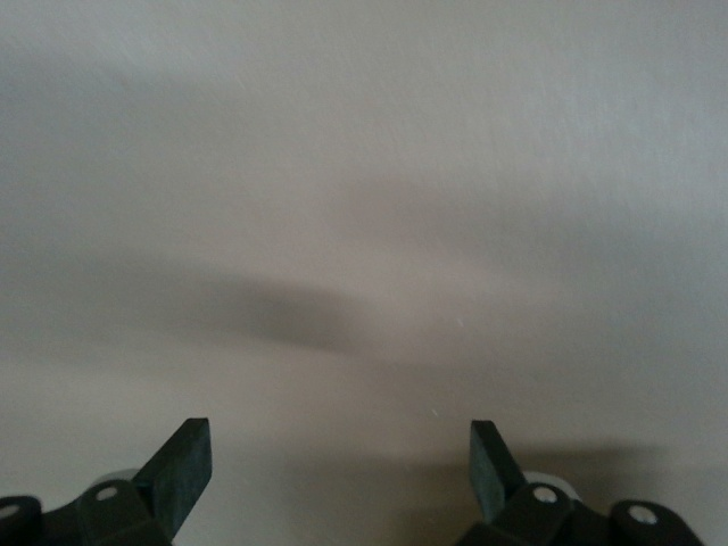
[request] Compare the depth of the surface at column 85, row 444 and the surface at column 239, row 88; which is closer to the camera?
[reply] the surface at column 239, row 88
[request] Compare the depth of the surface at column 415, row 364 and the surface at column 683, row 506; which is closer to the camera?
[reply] the surface at column 415, row 364
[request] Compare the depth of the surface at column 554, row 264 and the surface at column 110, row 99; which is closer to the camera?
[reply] the surface at column 110, row 99
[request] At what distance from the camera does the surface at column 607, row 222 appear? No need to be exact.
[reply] approximately 21 cm
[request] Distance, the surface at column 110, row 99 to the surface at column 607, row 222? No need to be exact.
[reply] approximately 23 cm
